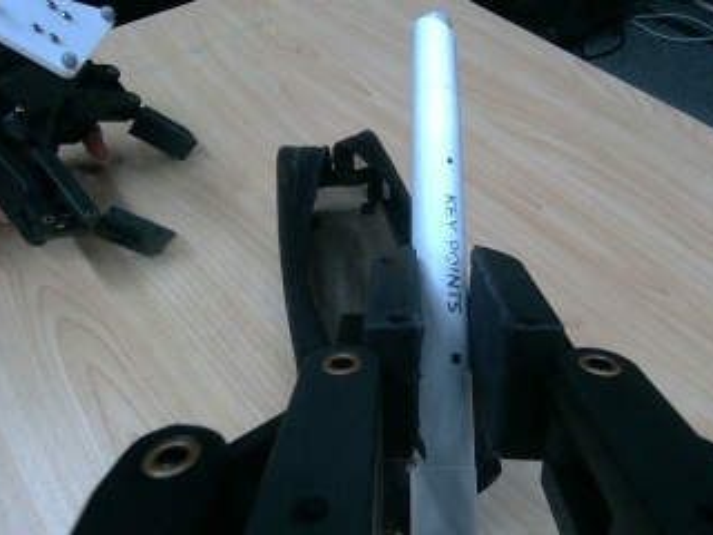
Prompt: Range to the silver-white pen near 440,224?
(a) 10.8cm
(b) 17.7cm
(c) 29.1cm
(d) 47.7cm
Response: (a) 10.8cm

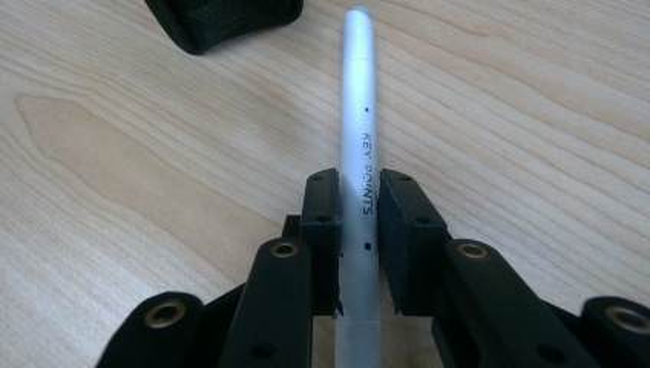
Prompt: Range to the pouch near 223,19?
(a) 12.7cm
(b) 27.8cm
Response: (a) 12.7cm

